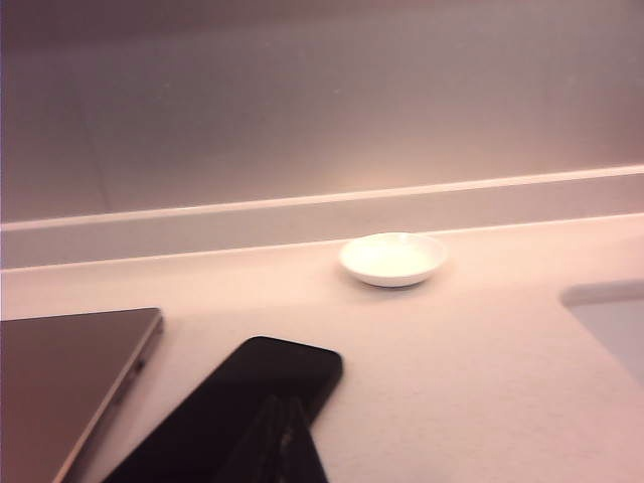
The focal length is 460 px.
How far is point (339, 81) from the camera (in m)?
0.484
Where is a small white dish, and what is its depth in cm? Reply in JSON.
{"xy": [393, 260], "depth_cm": 45.9}
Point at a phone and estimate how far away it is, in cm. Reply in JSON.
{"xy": [242, 404], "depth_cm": 27.6}
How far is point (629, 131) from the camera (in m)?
0.514
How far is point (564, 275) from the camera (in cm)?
41.3
